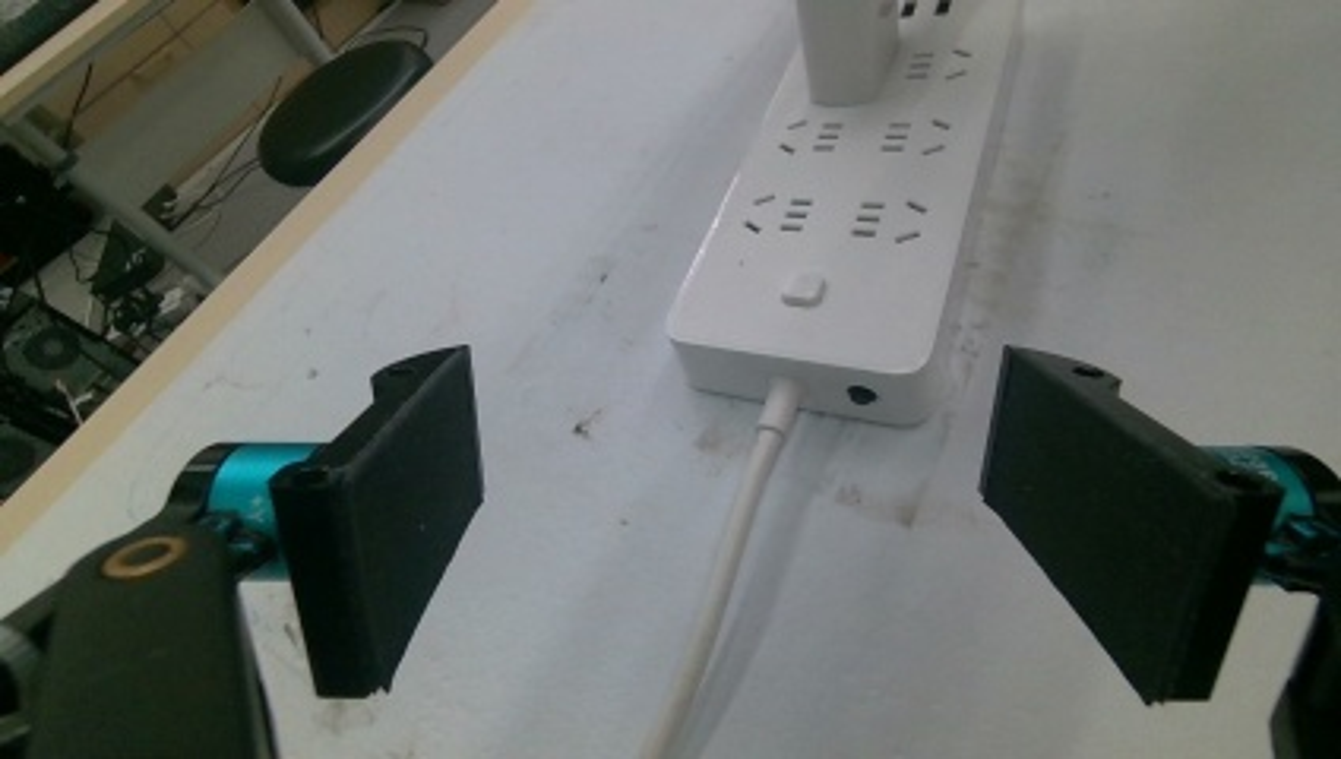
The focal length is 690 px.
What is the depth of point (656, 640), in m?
0.205
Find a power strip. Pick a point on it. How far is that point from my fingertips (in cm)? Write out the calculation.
Where the fingertips would meet: at (729, 425), depth ≈ 11.4 cm
Power strip: at (817, 292), depth ≈ 21.8 cm
Ahead = object depth − fingertip depth = 21.8 − 11.4 = 10.4 cm
Right of the fingertips ≈ 3.7 cm
Down from the fingertips ≈ -3.5 cm
Distance = √(ahead² + right² + down²) = √(10.4² + 3.7² + (-3.5)²) = 11.6 cm
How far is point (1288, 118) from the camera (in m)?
0.238
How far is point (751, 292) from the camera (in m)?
0.229
